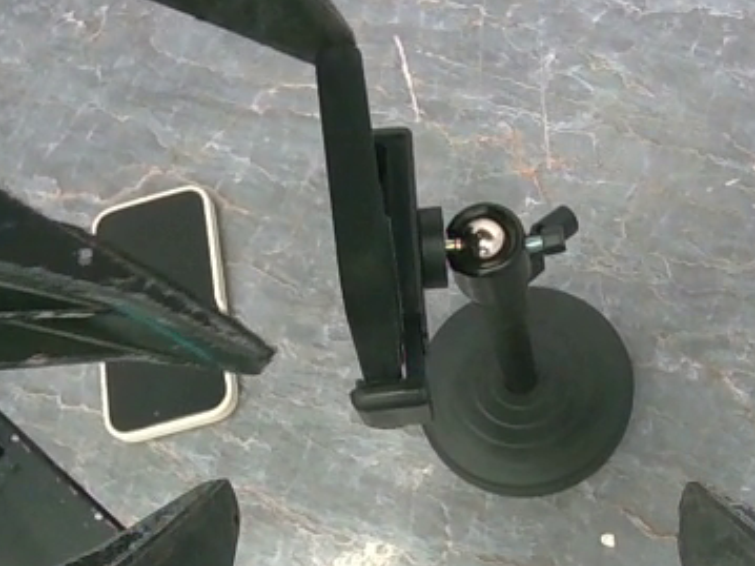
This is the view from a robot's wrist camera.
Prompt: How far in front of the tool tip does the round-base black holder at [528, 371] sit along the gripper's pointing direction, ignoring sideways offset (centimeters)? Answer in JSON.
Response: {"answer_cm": 18.1}

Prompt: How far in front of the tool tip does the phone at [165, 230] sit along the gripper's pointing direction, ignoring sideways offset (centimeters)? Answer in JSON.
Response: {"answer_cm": 30.8}

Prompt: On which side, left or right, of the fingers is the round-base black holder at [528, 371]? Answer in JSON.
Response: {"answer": "right"}

